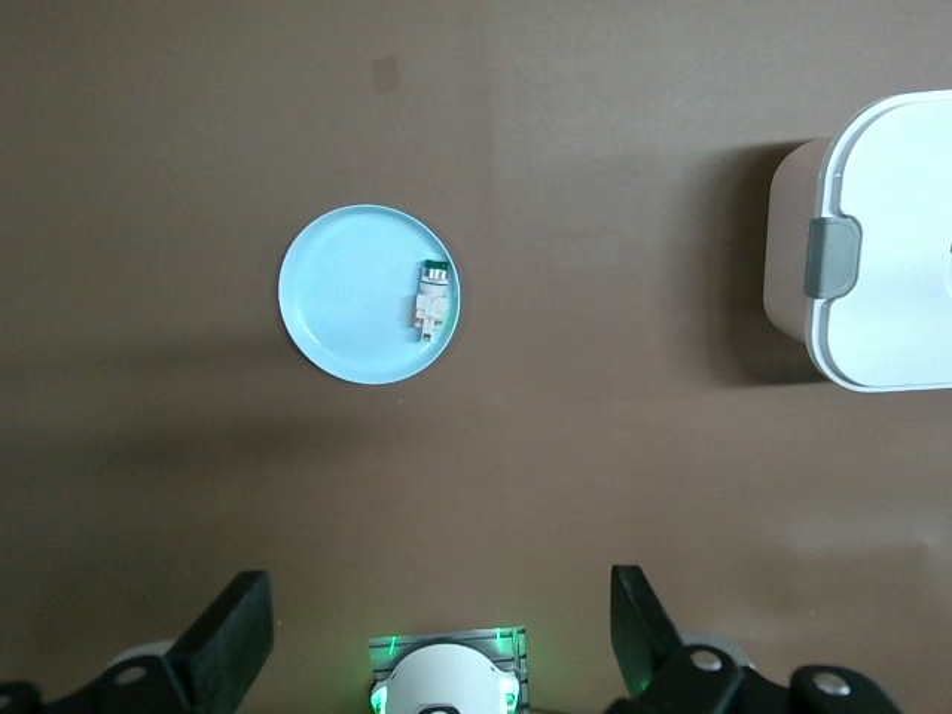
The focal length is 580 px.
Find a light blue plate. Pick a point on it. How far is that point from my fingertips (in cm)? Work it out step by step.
Where the fingertips would meet: at (444, 580), depth ≈ 16.4 cm
Light blue plate: at (348, 281), depth ≈ 59.6 cm
Forward = object depth - fingertip depth = 59.6 - 16.4 = 43.2 cm
Right of the fingertips ≈ -12.6 cm
Down from the fingertips ≈ -14.6 cm
Total distance = √(forward² + right² + down²) = √(43.2² + (-12.6)² + (-14.6)²) = 47.3 cm
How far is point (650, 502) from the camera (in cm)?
67.9
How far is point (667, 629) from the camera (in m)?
0.117
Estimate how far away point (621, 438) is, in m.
0.656
